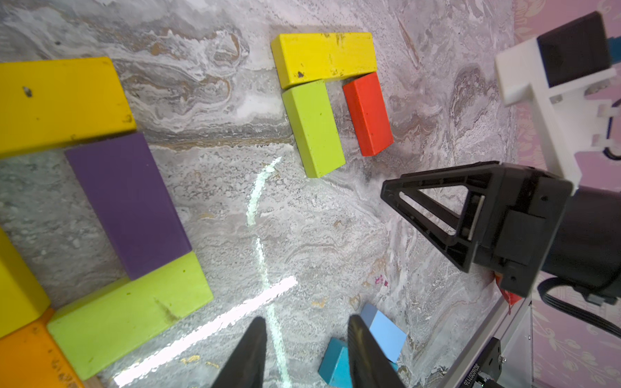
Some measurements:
range offset the point at (535, 341) behind the white bracket seen at (540, 94): 0.43 metres.
straight-line distance the white bracket seen at (540, 94) to the point at (253, 208): 0.19 metres.
the point at (498, 149) ↔ the point at (557, 162) distance: 0.32 metres.
farther from camera (the point at (253, 208) vs the point at (93, 193)): The point at (253, 208).
